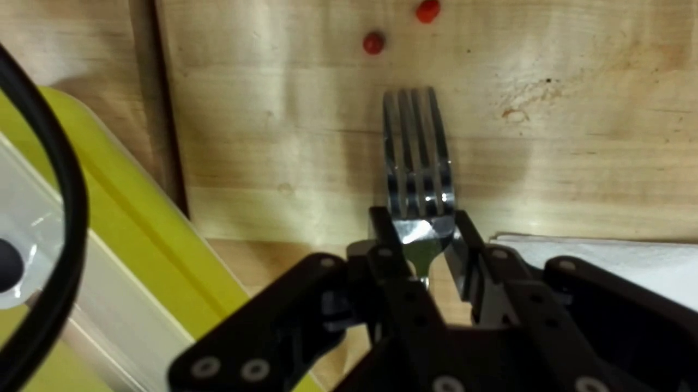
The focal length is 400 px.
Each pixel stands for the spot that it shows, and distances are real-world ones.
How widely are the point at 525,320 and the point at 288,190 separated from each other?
0.383ft

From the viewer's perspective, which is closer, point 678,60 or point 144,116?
point 678,60

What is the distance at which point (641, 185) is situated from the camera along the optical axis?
0.542 feet

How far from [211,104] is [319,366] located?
14.8cm

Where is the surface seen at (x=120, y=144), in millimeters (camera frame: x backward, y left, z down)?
(-163, 94, -21)

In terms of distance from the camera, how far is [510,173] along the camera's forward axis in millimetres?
169

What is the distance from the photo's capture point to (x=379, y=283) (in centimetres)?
10.4

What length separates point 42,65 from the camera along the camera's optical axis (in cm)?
16.9

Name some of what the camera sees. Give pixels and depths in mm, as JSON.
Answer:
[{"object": "silver fork", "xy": [421, 230], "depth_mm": 161}, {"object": "yellow container", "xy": [158, 218], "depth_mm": 151}]

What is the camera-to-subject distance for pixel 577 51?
0.487 feet

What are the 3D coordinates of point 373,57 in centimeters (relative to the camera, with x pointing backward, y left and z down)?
(-15.6, -0.9, -5.4)

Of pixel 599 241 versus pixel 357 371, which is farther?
pixel 599 241

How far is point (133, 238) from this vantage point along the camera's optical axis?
13.5 cm

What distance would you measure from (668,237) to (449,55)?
124 millimetres

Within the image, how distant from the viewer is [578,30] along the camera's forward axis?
0.146 meters

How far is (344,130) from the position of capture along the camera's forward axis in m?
0.168

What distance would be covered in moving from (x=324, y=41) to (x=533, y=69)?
8.0 cm
